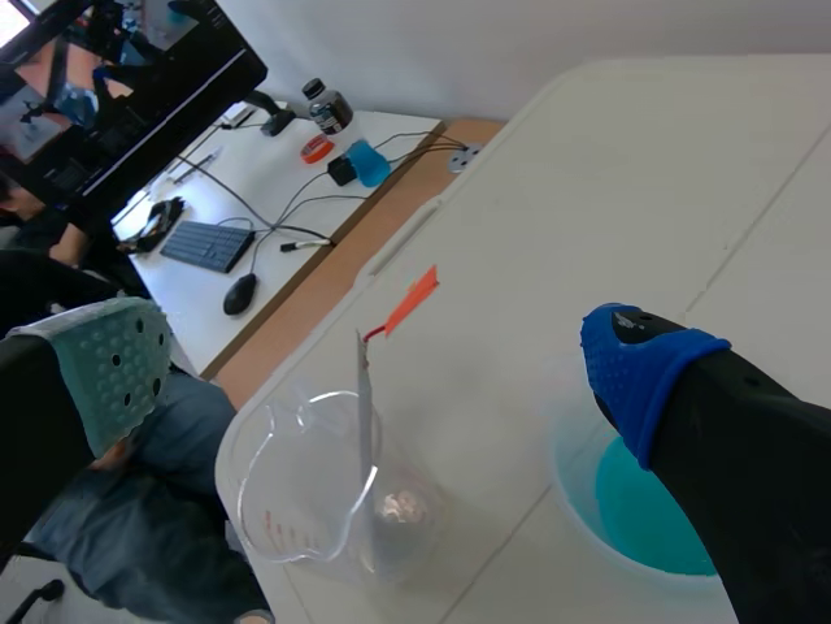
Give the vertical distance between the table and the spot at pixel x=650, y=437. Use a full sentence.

Measured up from the table, the spot at pixel x=650, y=437 is at 19.0 cm.

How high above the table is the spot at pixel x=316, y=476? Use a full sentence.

The spot at pixel x=316, y=476 is 5.3 cm above the table.

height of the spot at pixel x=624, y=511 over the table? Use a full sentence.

Relative to the table, the height of the spot at pixel x=624, y=511 is 2.7 cm.

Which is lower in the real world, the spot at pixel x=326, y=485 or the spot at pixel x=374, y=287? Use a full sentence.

The one that's lower is the spot at pixel x=374, y=287.

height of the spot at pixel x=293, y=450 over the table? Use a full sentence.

Measured up from the table, the spot at pixel x=293, y=450 is at 7.2 cm.

